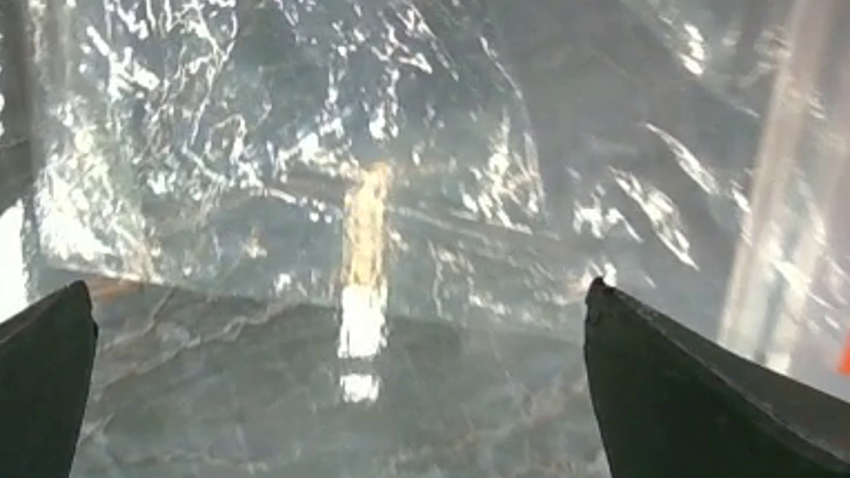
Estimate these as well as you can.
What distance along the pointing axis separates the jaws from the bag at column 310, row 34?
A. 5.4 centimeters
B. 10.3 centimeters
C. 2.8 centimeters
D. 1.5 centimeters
B
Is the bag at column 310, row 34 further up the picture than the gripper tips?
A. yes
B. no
A
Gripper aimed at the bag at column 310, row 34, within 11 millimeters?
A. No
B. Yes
A
